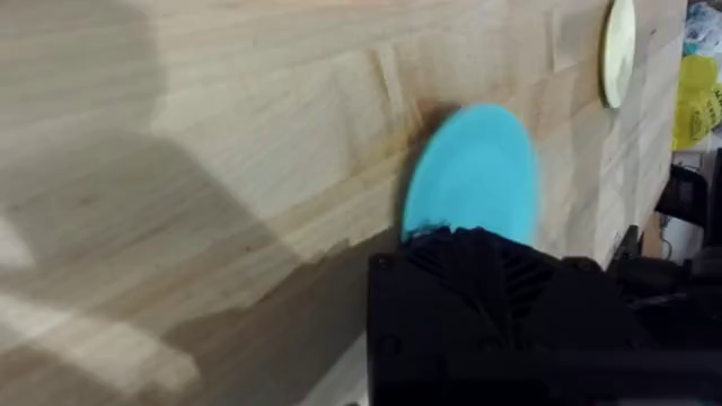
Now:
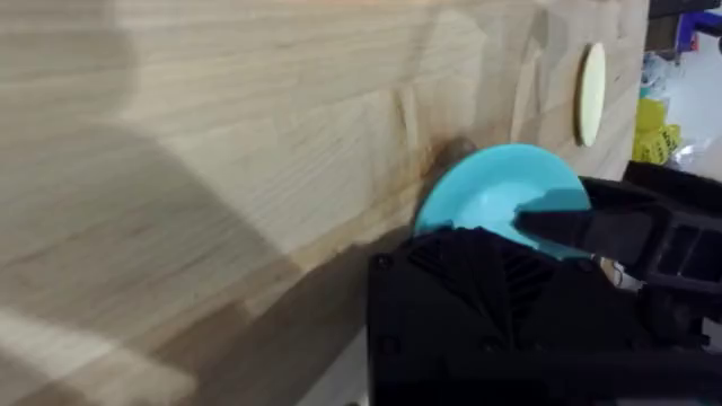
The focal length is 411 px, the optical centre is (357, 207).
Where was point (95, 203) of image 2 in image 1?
[33, 173]
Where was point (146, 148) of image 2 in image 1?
[84, 117]
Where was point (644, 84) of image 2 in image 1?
[693, 39]
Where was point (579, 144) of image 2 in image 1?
[605, 106]
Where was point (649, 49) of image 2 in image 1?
[698, 1]
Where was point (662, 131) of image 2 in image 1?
[715, 90]
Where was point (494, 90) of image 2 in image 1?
[495, 48]
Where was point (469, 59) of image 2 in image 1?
[461, 15]
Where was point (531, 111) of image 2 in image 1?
[543, 69]
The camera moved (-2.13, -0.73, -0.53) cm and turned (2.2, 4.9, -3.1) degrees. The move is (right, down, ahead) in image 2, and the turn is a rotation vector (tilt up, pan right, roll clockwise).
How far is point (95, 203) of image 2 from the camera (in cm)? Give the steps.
Match in image 1: (33, 173)
Lens distortion: small
With the camera's turn undone = (33, 173) rotated by (-2.2, -4.9, 3.1) degrees = (-25, 167)
Shift in x = -25 − 95 = -120 px
Pixels from centre = -25 − 357 = -382 px
Depth = (focal length × move right − pixels from centre × move ahead) ÷ shift = (411 × (-2.13) − (-382) × (-0.53)) ÷ (-120) = (-875.43 − 202.46) ÷ (-120) = -1077.89 ÷ (-120) = 9.0 cm
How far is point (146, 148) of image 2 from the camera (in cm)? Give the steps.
Match in image 1: (84, 117)
Lens distortion: small
With the camera's turn undone = (84, 117) rotated by (-2.2, -4.9, 3.1) degrees = (38, 112)
Shift in x = 38 − 146 = -108 px
Pixels from centre = 38 − 357 = -319 px
Depth = (focal length × move right − pixels from centre × move ahead) ÷ shift = (411 × (-2.13) − (-319) × (-0.53)) ÷ (-108) = (-875.43 − 169.07) ÷ (-108) = -1044.5 ÷ (-108) = 9.7 cm
